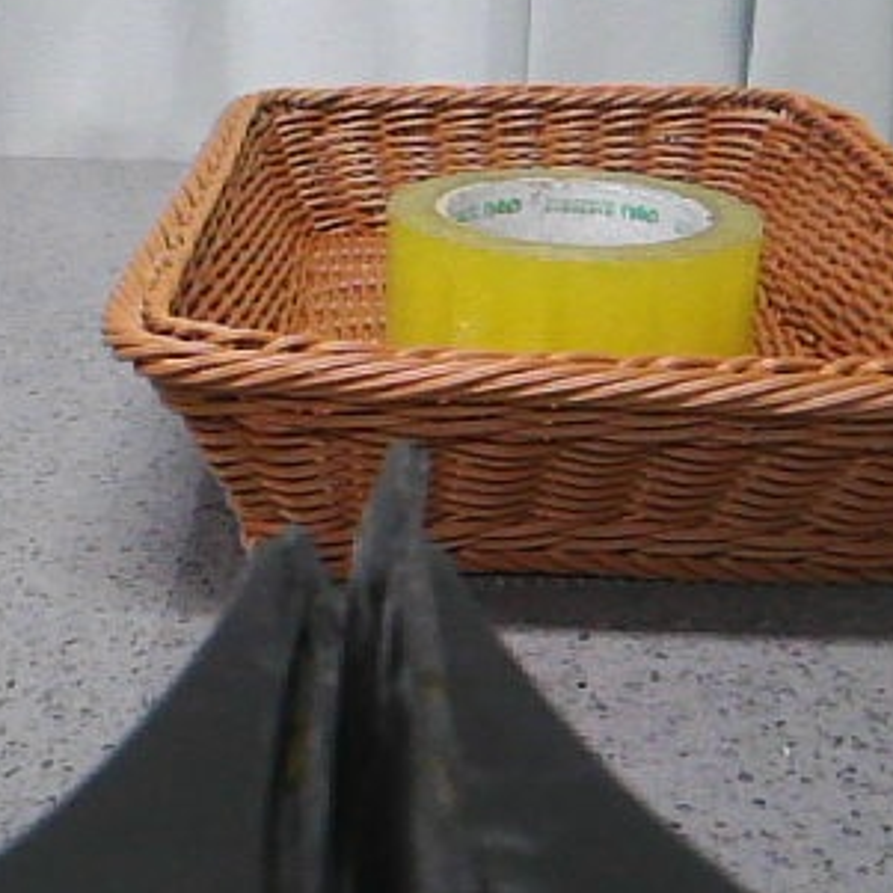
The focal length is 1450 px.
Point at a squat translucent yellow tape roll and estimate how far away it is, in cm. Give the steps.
Position in the image: (523, 259)
Edges: (391, 253), (758, 268)
Apparent size = √((758 − 391)² + (268 − 253)²) = 367 px
True size ≈ 10.4 cm
Depth = focal length × true size ÷ apparent size = 1450 × 10.4 ÷ 367 = 41.1 cm
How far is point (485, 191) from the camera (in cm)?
46.6
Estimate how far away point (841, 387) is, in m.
0.297
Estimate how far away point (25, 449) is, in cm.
42.0
